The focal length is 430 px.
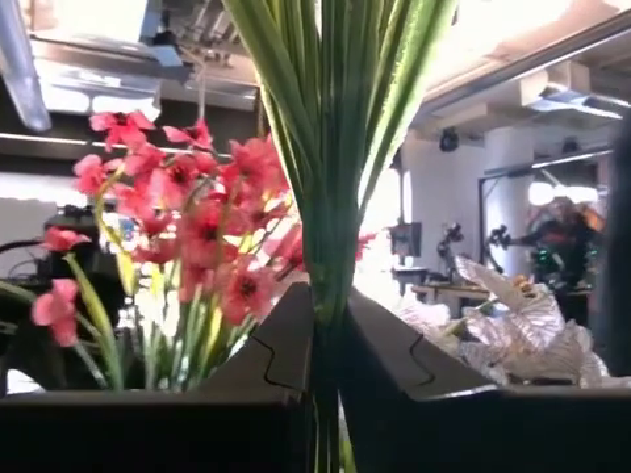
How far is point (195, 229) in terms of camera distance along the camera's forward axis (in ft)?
0.762

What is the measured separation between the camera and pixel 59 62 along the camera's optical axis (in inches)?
121.80

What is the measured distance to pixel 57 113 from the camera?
330.6 cm

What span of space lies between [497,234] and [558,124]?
4.142ft

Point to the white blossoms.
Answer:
[517,327]

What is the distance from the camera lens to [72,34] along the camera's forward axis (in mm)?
2931

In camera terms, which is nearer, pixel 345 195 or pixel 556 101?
pixel 345 195

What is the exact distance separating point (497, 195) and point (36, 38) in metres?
4.050

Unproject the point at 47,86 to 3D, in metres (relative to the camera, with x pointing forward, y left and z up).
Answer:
(3.147, 2.078, 1.170)

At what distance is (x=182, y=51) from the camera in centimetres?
321.9

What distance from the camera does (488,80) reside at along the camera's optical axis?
2.950m

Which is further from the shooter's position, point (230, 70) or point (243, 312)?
point (230, 70)

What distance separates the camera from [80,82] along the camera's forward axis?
10.372ft

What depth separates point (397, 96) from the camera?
0.091 metres

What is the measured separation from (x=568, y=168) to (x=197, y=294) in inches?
180.60

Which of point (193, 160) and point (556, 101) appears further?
point (556, 101)

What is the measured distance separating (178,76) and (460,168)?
2747 mm

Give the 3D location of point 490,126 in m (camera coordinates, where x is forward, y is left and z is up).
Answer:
(4.291, -1.726, 1.086)
